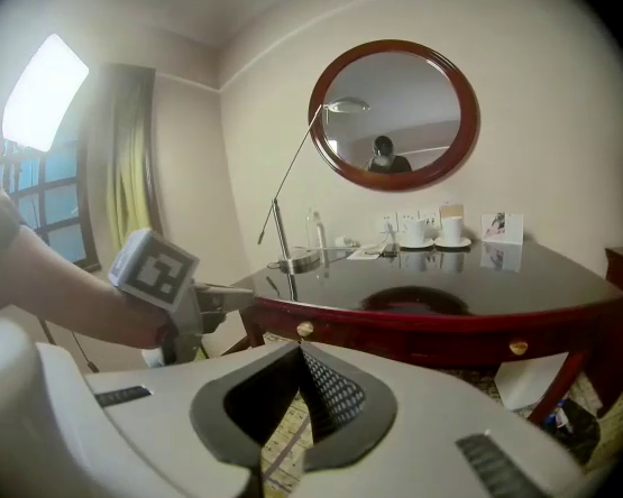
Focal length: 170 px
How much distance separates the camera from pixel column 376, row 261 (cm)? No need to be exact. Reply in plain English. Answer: Maybe 56 cm.
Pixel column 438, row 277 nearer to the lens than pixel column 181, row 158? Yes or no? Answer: Yes
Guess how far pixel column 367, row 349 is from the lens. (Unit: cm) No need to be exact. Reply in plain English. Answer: Depth: 32 cm.
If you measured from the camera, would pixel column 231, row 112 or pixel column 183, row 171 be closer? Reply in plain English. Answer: Pixel column 183, row 171 is closer to the camera.
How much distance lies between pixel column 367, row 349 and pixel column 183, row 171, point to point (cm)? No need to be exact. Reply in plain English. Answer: Close to 133 cm.
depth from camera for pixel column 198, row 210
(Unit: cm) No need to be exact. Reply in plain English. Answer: Approximately 98 cm.
